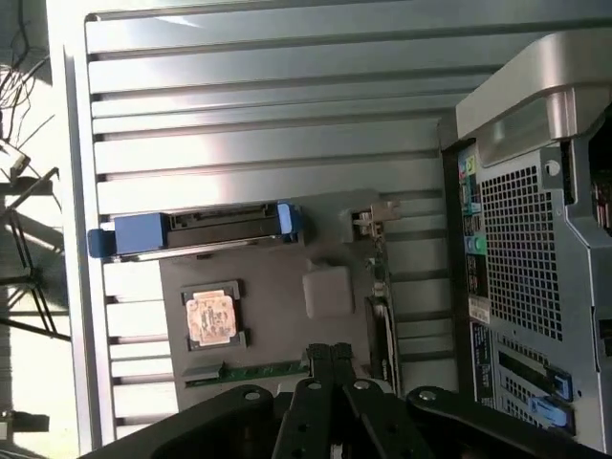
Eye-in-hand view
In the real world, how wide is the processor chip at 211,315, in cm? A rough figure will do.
around 4 cm
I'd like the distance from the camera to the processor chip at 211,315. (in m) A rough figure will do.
around 0.34 m
